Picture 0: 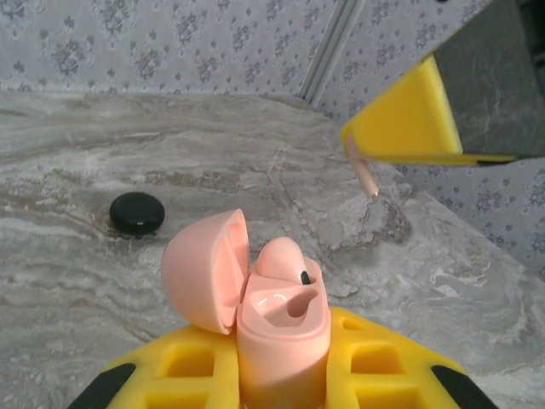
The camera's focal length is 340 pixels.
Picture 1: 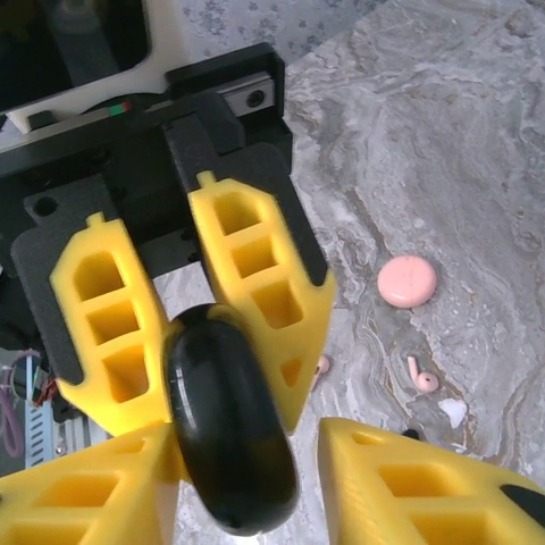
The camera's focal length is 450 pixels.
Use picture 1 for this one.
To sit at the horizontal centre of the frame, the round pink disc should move left.
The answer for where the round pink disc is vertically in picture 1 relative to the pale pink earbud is up.
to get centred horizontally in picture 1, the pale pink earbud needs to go left.
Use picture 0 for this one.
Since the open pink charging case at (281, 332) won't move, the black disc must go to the right in the image to meet it.
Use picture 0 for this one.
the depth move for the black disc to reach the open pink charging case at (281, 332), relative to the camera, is closer
